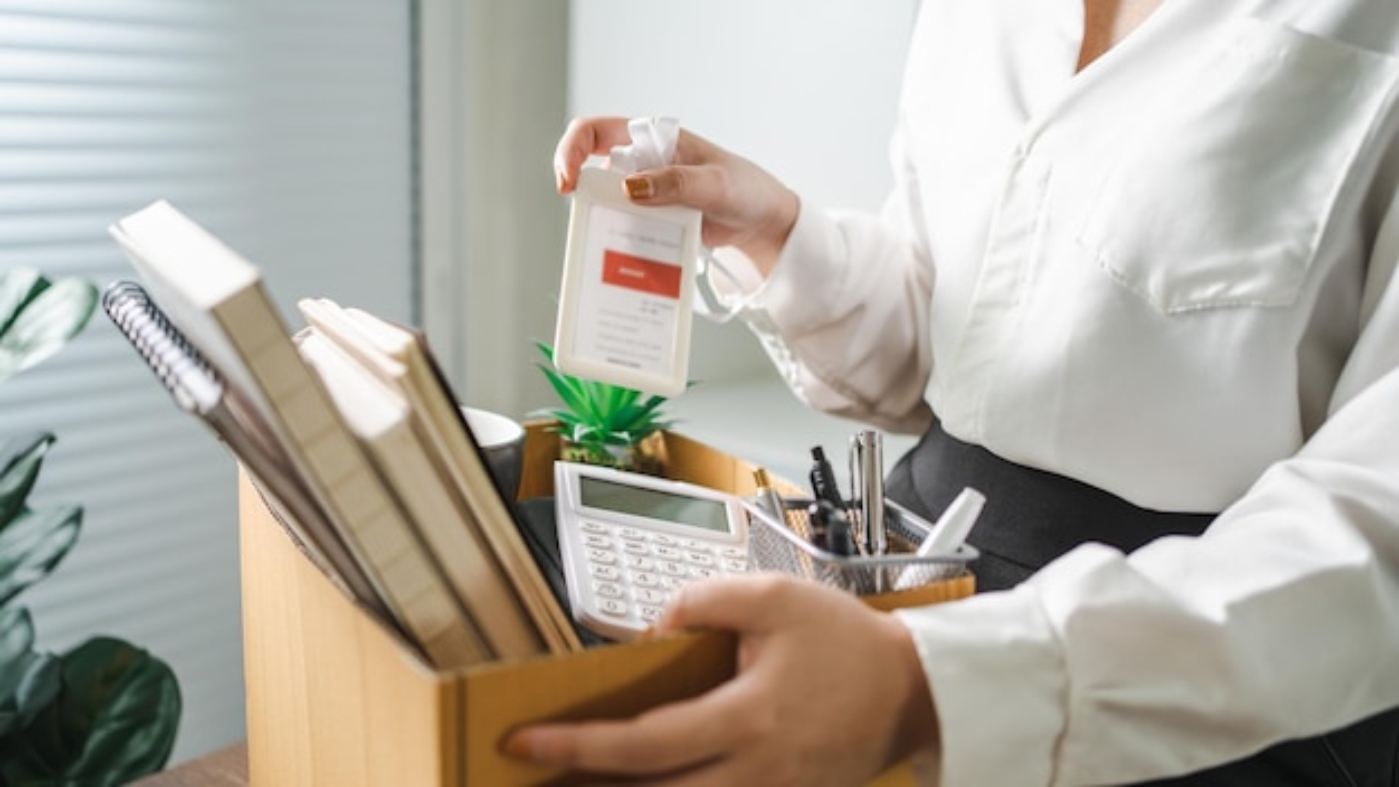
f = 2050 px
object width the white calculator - 96 millimetres.
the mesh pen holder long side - 103 millimetres.
